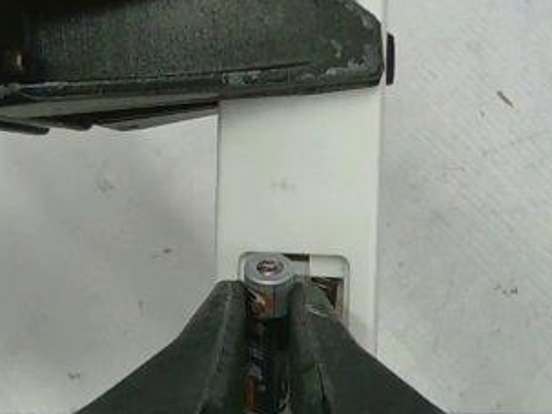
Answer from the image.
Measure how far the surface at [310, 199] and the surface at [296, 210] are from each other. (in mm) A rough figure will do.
About 4 mm
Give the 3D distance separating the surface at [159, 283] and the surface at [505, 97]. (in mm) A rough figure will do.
About 221 mm
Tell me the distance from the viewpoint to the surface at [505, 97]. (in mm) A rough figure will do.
About 410 mm
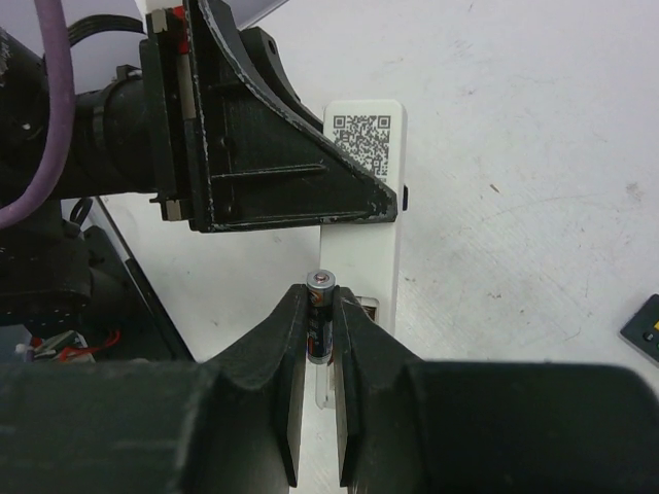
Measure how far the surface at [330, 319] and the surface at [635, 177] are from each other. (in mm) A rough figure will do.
About 400 mm
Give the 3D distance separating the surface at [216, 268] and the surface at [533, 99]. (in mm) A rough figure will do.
About 393 mm
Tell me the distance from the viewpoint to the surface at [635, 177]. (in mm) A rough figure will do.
About 394 mm
